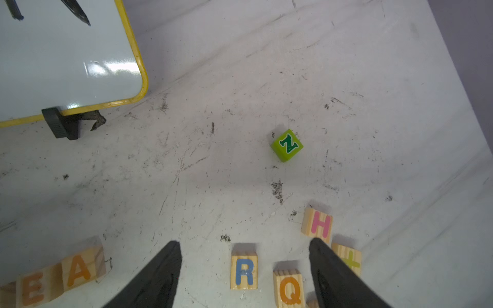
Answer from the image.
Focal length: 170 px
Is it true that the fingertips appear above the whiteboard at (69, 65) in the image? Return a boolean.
false
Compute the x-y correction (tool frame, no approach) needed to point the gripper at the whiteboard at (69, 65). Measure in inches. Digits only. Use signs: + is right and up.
[-7.2, 3.2]
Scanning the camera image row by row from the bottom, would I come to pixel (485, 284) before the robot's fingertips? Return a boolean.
true
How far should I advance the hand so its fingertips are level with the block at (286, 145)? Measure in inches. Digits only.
5.4
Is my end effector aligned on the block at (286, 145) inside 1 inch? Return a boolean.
false
